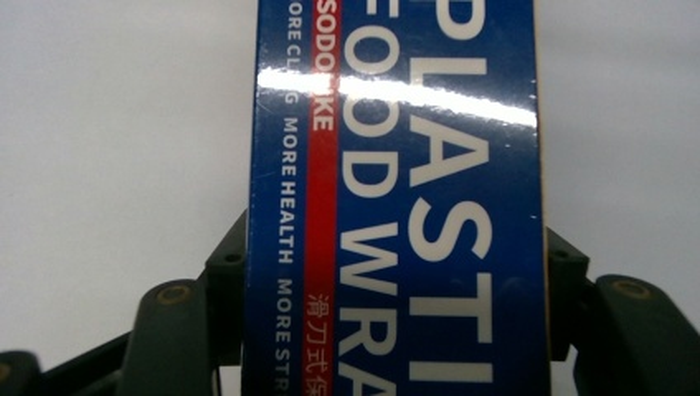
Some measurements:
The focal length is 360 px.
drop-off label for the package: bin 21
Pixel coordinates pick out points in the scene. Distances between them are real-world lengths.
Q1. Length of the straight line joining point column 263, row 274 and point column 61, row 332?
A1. Roughly 0.101 metres in a straight line.

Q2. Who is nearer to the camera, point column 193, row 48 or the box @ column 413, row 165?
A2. The box @ column 413, row 165, I think.

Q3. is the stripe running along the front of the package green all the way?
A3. No, the stripe is red, not green.

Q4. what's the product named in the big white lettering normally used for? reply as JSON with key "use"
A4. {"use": "covering or wrapping food to keep it fresh"}

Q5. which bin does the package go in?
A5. bin 21

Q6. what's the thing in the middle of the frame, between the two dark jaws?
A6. It's a blue box of plastic food wrap.

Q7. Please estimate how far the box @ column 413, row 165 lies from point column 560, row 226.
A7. roughly 0.087 metres

